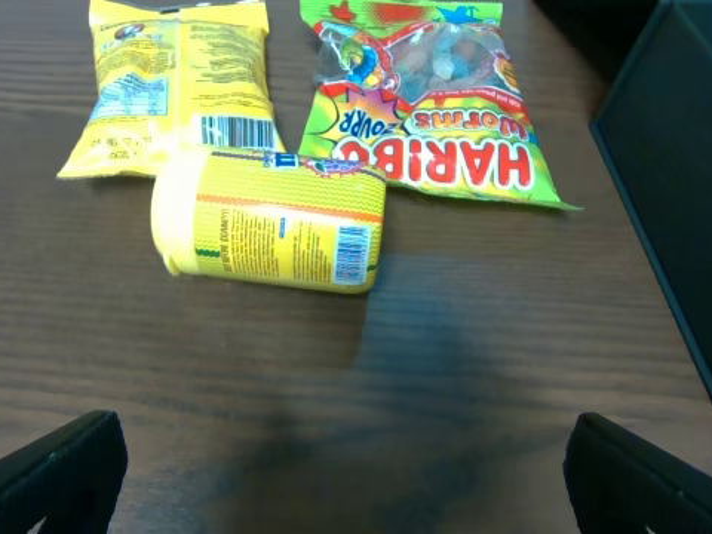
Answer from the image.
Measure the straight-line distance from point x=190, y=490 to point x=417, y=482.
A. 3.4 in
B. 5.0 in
A. 3.4 in

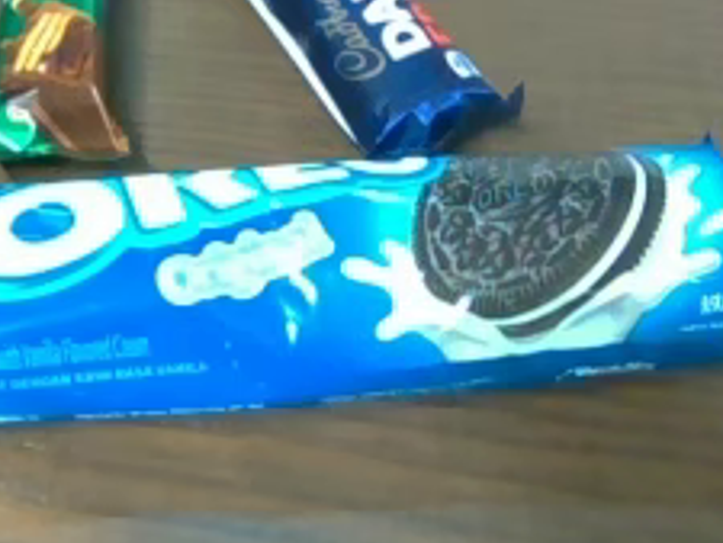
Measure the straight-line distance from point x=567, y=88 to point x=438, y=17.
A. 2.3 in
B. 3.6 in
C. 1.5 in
C. 1.5 in

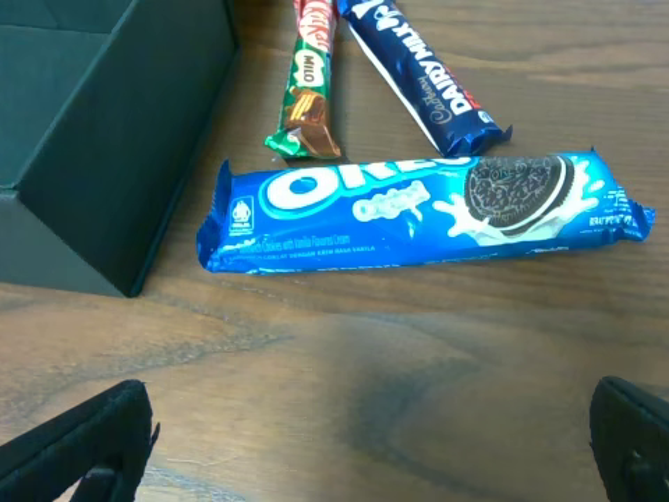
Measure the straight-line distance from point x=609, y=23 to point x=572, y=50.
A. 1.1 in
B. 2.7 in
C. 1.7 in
C. 1.7 in

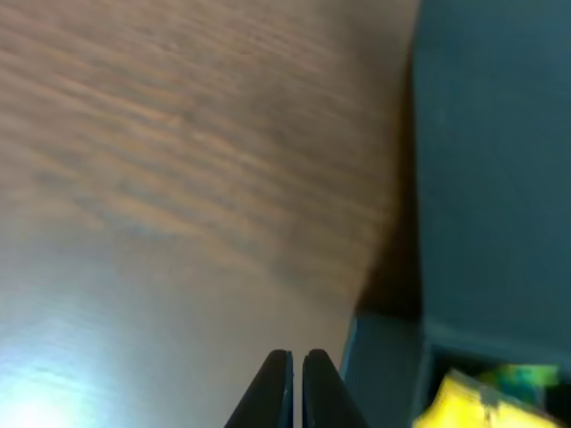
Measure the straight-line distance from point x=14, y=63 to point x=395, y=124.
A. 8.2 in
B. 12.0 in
A. 8.2 in

